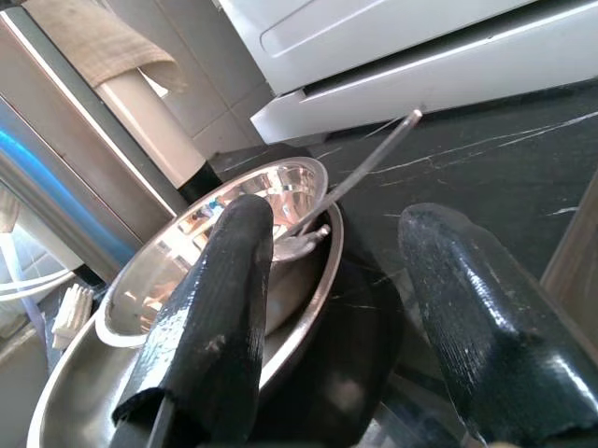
[request] Judging from the image, how far is point [505, 213] from point [480, 199]? Use cm. Answer in JSON.
[reply] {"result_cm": 2.0}
[request] Is point [363, 35] set back farther from the camera than point [380, 194]? Answer in JSON.
[reply] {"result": true}
[request] For this photo, is point [505, 213] or point [478, 27] closer to the camera? Answer in JSON.
[reply] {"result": "point [505, 213]"}
[request] How far away does point [407, 415] sit from the point where this was shot? Use cm. Answer in JSON.
[reply] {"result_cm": 13.1}
[request] i need the depth for point [301, 349]
Use cm. Answer in JSON.
[reply] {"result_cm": 14.8}
[request] Any idea how far point [478, 27] is from point [407, 415]? Use cm. Answer in JSON.
[reply] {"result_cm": 29.4}
[request] What's the z-distance of point [480, 199] from the camera? Use cm. Answer in JSON.
[reply] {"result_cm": 20.7}
